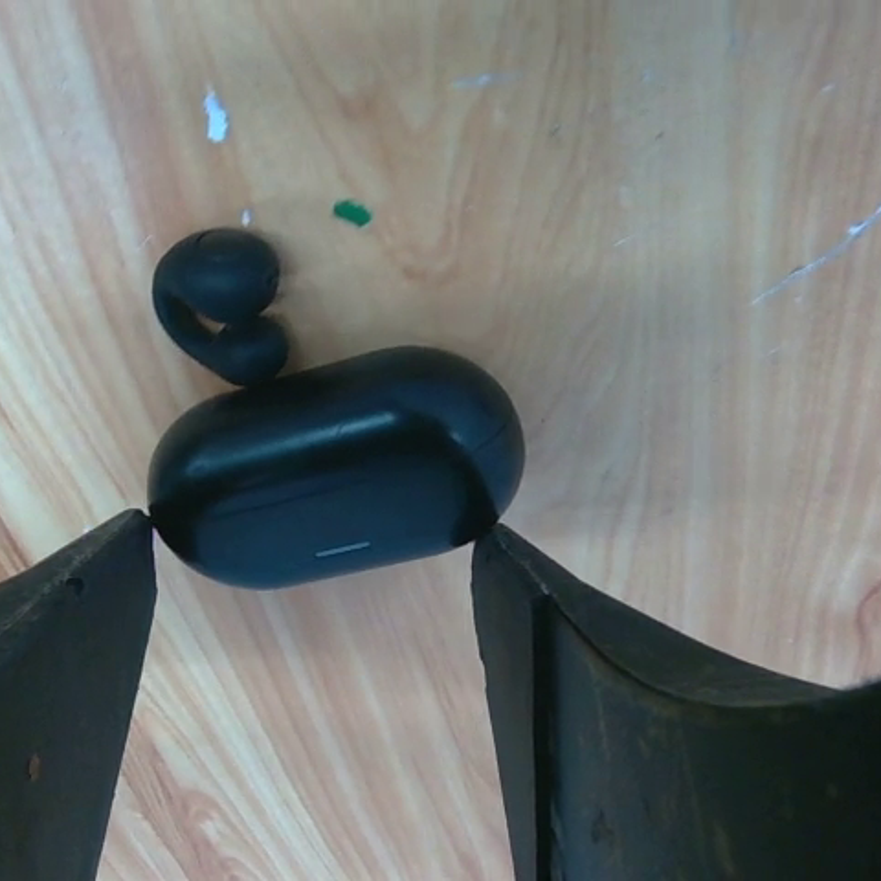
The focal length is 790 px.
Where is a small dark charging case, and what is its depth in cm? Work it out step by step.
Pixel: (342, 468)
Endpoints: (150, 516), (519, 424)
Span in the image = √((519 − 150)² + (516 − 424)²) = 380 px
Actual span ≈ 6.6 cm
Distance from the camera = focal length × actual span / span in the image = 790 × 6.6 / 380 = 13.7 cm
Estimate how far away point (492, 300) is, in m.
0.13
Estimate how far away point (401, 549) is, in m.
0.14
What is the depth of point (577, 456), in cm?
15.2
